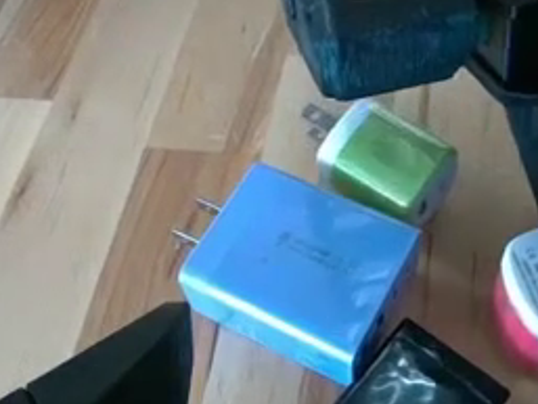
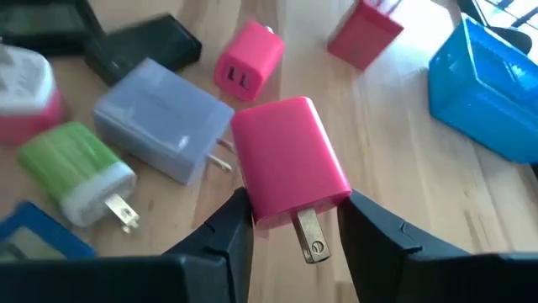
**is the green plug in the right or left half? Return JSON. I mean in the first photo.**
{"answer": "right"}

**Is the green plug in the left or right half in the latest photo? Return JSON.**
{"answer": "left"}

